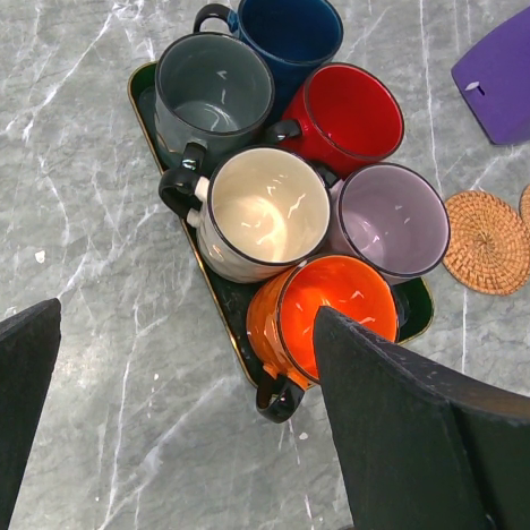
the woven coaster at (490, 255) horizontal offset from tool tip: Right 28.3 cm
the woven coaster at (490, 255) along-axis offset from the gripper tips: 19.9 cm
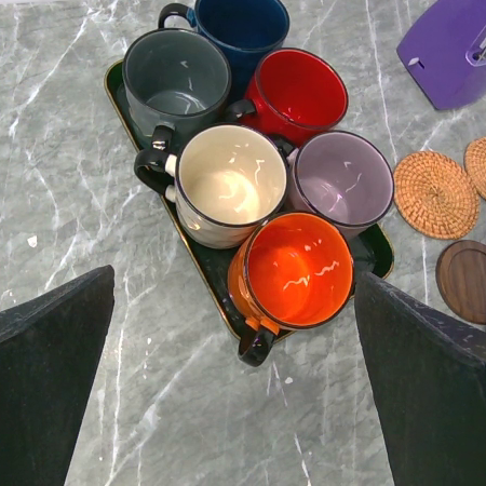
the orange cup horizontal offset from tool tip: Right 4.2 cm
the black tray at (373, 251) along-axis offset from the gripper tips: 17.7 cm
